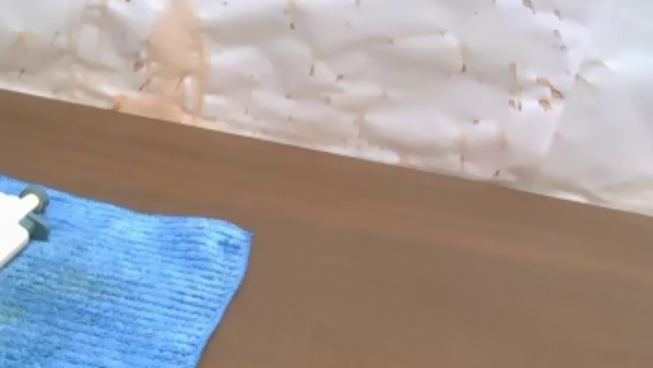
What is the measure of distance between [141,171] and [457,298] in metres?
0.277

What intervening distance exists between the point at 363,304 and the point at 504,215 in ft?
0.757

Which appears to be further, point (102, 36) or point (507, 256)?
point (102, 36)

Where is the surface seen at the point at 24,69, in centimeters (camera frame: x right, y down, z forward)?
(-29.6, -11.2, 58.8)

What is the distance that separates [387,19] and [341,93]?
0.272ft

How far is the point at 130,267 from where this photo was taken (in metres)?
0.383

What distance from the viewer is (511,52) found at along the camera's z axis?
1.939 ft

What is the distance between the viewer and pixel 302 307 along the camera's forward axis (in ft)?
1.288

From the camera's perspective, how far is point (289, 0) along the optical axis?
0.569 metres

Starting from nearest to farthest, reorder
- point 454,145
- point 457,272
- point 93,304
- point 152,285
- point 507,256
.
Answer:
point 93,304 < point 152,285 < point 457,272 < point 507,256 < point 454,145

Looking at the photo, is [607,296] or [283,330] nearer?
[283,330]

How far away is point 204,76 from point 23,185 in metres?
0.215

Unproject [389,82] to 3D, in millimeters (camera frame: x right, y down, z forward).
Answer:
(62, -100, 601)

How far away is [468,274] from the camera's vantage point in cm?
47.4

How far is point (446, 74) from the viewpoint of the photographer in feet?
1.963

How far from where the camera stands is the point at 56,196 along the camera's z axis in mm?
438

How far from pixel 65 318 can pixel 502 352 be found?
0.902 feet

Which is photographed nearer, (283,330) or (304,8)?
(283,330)

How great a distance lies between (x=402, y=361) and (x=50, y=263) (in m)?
0.228

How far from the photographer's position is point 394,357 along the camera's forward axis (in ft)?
1.212

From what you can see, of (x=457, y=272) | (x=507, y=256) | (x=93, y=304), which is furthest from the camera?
(x=507, y=256)

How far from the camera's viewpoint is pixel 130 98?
60.2 cm

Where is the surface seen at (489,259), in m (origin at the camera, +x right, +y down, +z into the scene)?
(0.136, 0.064, 0.501)
